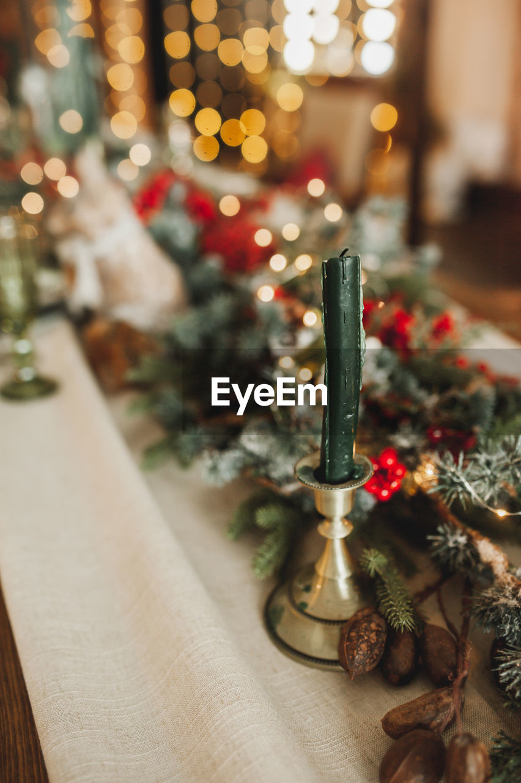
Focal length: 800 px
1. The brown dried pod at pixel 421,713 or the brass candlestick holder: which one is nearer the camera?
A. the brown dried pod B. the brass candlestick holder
A
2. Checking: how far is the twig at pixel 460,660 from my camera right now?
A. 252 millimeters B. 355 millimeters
B
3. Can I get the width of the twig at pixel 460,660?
6 millimeters
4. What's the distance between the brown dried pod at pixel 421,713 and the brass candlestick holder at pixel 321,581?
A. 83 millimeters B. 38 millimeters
A
